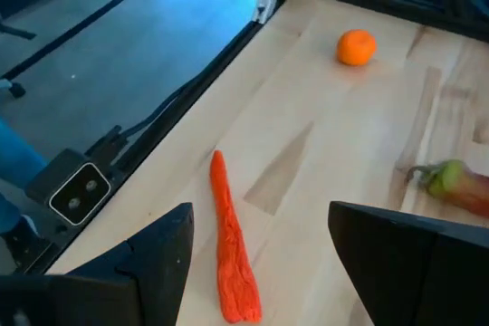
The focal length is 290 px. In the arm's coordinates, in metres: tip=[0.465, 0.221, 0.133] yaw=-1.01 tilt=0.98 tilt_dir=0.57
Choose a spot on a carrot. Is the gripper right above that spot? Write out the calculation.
Carrot: at (241, 307)
Where the gripper would land: (252, 289)
Error right in the image ≈ -0.008 m
Error up in the image ≈ -0.011 m
Image right, in the arm's axes = (cos(yaw), sin(yaw)) = (cos(-1.01), sin(-1.01)) = (0.532, -0.847)
Image up, in the arm's axes = (-sin(yaw), cos(yaw)) = (0.847, 0.532)
Move = error right × image right + error up × image up = -0.008 × (0.532, -0.847) + (-0.011) × (0.847, 0.532) = (-0.014, 0.001) m
New position = tip + move = (0.465, 0.221) + (-0.014, 0.001) = (0.451, 0.222) m
Length of the move = √((-0.014)² + 0.001²) = 0.014 m
Lined up (within 0.02 m)? 0.014 < 0.02, so yes
